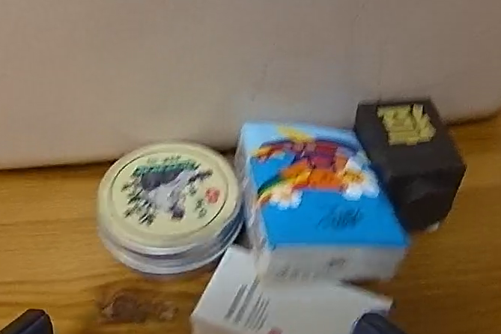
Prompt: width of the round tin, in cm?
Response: 5.0 cm.

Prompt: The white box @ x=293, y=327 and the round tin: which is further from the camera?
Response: The round tin.

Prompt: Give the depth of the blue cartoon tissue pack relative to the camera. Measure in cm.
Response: 17.4 cm.

